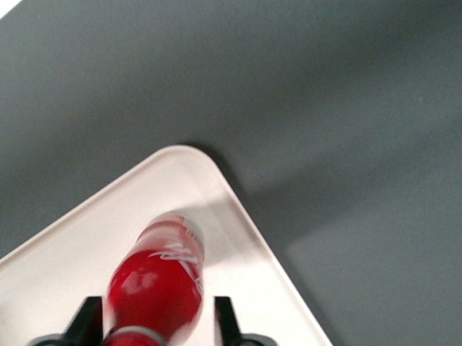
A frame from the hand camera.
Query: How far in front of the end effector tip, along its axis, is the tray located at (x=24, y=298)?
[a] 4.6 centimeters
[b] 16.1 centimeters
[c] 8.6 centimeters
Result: b
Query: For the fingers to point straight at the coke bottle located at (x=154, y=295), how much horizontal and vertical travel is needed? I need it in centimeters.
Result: Right: 0.0 centimeters / up: 0.8 centimeters.
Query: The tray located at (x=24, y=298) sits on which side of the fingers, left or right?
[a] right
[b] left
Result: b
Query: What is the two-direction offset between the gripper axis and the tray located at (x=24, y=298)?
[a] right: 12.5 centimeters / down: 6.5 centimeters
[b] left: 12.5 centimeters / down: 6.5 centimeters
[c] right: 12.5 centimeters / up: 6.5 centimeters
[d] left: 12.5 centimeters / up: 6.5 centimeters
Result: b
